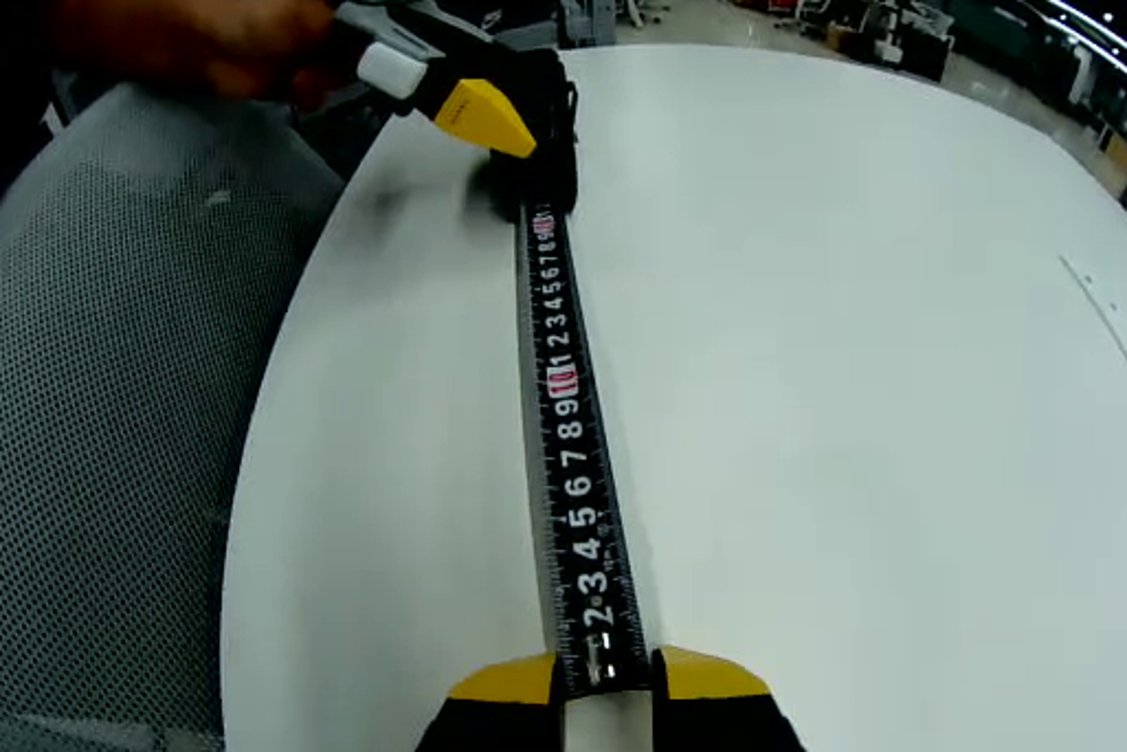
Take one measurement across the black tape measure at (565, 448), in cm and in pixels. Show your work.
Physical size: about 2.3 cm
Edges: (533, 454), (605, 441)
Size in pixels = sqrt((605 - 533)^2 + (454 - 441)^2) = 73 px
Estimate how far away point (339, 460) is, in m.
0.166
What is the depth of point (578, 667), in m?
0.109
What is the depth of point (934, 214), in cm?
24.4
